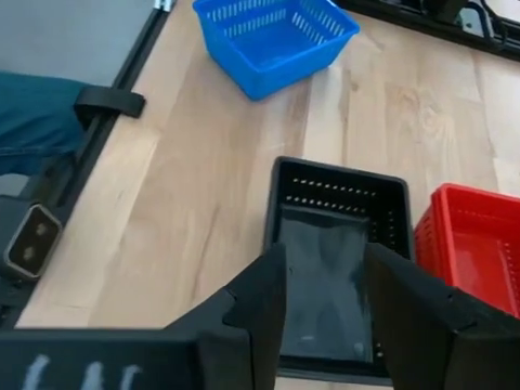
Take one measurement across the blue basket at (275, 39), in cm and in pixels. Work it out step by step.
Physical size ≈ 14.6 cm
Edges: (208, 49), (340, 49)
Apparent size = 340 - 208 = 132 px
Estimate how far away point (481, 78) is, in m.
0.493
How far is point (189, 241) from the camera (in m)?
0.295
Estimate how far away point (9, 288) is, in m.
0.247
